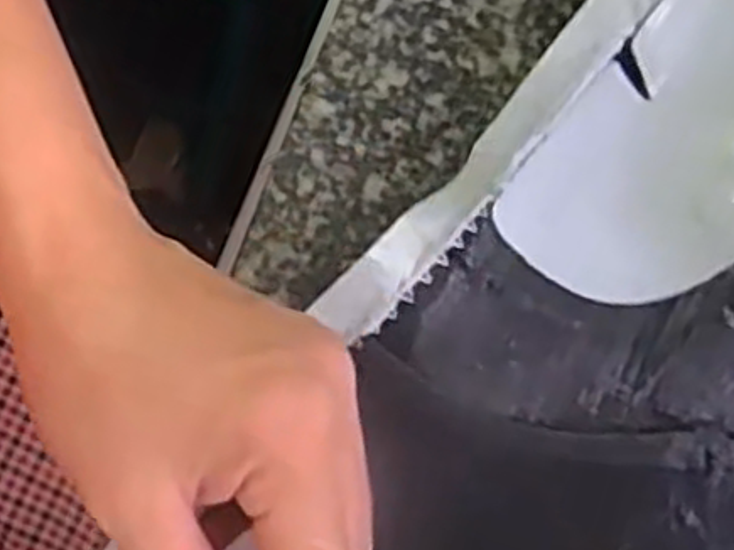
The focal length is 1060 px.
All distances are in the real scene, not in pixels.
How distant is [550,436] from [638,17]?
0.125 m

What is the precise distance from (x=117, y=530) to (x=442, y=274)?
0.106 m

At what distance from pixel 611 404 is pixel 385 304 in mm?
64

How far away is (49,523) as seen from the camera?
0.389 m

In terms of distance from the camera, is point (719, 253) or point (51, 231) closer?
point (51, 231)

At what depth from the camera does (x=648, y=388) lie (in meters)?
0.291

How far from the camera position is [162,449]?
21.3 cm

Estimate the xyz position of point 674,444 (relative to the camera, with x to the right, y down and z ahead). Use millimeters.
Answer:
(76, 43, 285)

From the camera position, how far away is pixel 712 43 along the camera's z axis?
321mm

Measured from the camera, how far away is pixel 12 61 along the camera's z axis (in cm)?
23.1

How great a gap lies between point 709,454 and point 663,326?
35mm

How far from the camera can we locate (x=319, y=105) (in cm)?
31.6

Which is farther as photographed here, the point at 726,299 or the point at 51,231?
the point at 726,299

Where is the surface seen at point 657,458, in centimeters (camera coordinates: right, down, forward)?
(7.2, 4.7, 28.3)

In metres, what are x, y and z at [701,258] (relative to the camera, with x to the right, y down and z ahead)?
(0.090, -0.004, 0.312)

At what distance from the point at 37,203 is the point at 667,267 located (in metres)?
0.176

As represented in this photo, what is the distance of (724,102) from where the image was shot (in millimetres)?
321

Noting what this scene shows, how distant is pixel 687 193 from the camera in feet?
1.043

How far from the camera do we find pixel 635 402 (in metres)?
0.288
